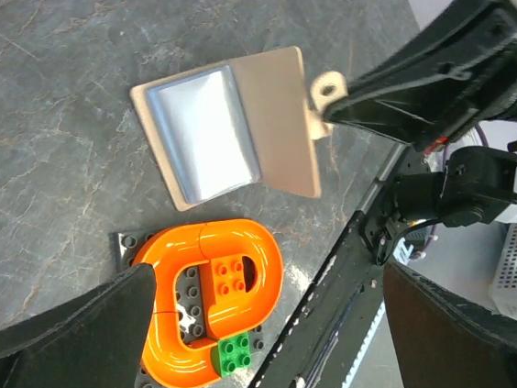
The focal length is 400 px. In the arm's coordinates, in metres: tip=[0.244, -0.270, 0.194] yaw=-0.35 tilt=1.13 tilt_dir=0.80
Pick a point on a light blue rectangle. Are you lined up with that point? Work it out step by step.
Light blue rectangle: pixel (207, 136)
Going straight down, the gripper lands at: (105, 264)
Offset right in the image ≈ 0.071 m
Offset up in the image ≈ 0.104 m
Image right, in the arm's axes = (cos(yaw), sin(yaw)) = (cos(-0.35), sin(-0.35)) = (0.939, -0.343)
Image up, in the arm's axes = (-sin(yaw), cos(yaw)) = (0.343, 0.939)
Move = offset right × image right + offset up × image up = 0.071 × (0.939, -0.343) + 0.104 × (0.343, 0.939) = (0.102, 0.073) m
New position = tip + move = (0.244, -0.270) + (0.102, 0.073) = (0.346, -0.197) m
Distance to move = √(0.102² + 0.073²) = 0.125 m
Lined up (within 0.02 m)? 0.125 ≥ 0.02, so no
